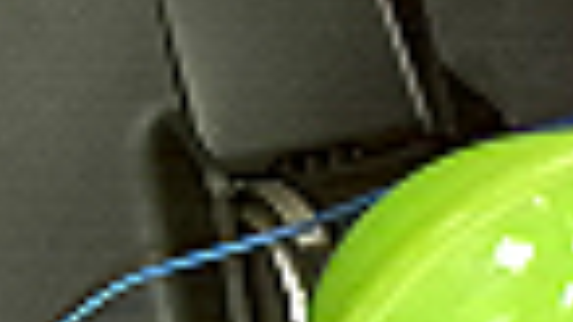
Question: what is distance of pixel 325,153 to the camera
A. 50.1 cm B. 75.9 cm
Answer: A. 50.1 cm

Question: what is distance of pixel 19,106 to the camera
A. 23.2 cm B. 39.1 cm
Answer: B. 39.1 cm

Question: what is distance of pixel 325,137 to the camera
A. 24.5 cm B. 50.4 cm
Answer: B. 50.4 cm

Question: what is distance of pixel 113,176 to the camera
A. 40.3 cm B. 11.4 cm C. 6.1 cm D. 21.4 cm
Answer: A. 40.3 cm

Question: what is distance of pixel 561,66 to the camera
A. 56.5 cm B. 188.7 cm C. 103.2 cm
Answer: A. 56.5 cm

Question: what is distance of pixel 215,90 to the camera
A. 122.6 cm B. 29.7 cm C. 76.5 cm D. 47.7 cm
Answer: D. 47.7 cm

